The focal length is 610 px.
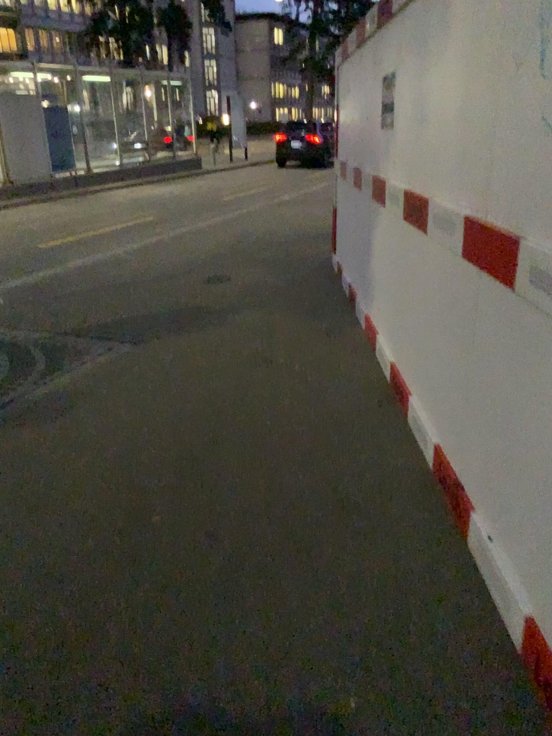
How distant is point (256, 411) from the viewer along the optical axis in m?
3.30

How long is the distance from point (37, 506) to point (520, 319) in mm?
2003

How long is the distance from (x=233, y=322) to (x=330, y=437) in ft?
6.48

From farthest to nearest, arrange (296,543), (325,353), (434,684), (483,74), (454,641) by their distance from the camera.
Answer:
(325,353) > (296,543) > (483,74) > (454,641) > (434,684)

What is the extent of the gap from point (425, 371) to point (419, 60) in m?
1.40

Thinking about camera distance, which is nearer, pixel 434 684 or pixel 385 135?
pixel 434 684

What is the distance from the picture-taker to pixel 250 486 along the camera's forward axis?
8.58 ft

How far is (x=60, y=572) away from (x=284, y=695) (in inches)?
37.1

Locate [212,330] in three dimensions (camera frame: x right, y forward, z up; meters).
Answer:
(-0.47, 4.59, 0.22)

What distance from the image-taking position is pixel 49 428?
322cm

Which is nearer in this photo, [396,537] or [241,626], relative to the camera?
[241,626]

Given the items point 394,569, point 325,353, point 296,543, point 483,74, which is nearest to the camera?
point 483,74

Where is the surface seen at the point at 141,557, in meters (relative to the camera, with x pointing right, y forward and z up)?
(-0.48, 2.20, -0.71)

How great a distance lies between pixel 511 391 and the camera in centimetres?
181

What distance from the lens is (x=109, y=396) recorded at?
3557 mm

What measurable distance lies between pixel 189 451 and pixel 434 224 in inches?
59.7

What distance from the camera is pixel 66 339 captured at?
458 centimetres

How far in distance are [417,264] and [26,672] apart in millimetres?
2286

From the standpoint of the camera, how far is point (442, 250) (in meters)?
2.46

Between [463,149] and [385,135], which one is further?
[385,135]

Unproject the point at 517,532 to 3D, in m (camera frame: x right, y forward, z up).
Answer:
(0.71, 1.78, -0.50)

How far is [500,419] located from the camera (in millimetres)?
1890

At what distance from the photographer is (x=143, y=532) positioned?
234cm
